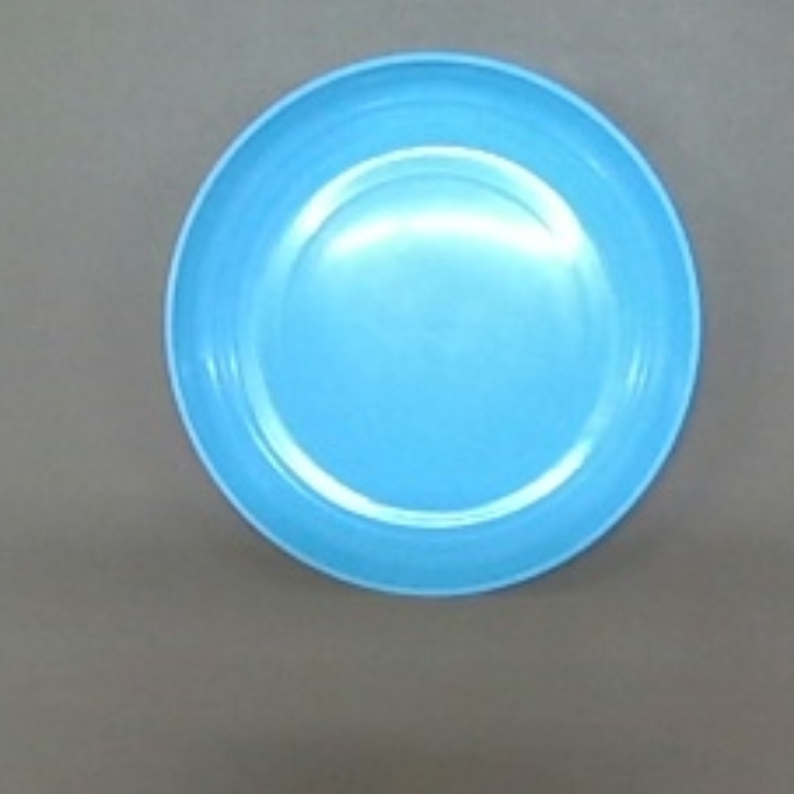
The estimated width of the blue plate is 19.6 cm.
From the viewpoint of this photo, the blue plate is 51.8 cm away.
